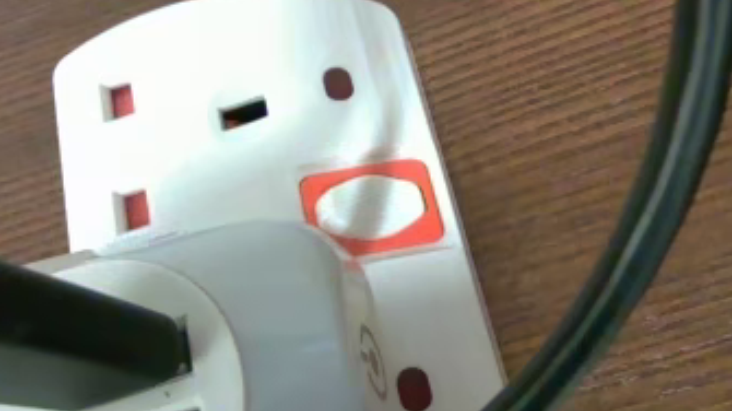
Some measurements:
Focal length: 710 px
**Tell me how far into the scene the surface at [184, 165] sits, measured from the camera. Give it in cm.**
Roughly 12.9 centimetres.

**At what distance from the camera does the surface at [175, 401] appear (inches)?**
The depth is 3.0 inches.

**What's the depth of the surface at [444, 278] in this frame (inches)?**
4.5 inches, roughly.

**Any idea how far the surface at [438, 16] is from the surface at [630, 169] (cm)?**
I'd say 5.6 centimetres.

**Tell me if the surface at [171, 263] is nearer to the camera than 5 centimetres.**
No

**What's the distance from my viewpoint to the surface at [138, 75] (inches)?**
5.5 inches or so.

